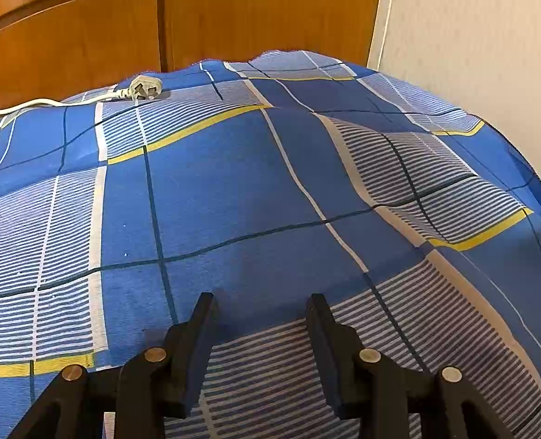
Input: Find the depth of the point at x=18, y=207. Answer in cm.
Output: Somewhere near 15.3 centimeters.
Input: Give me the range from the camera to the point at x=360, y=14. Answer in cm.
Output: Roughly 42.5 centimeters.
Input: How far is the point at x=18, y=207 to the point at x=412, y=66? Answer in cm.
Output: I get 59.5 centimeters.
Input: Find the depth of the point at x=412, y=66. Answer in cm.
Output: 42.1 centimeters.
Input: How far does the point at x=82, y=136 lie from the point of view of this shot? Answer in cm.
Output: 20.7 centimeters.
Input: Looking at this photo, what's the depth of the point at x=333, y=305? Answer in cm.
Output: About 12.8 centimeters.
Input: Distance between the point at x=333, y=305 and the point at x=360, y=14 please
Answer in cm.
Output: Around 54.9 centimeters, point to point.
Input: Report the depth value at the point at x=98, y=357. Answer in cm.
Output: 9.6 centimeters, roughly.
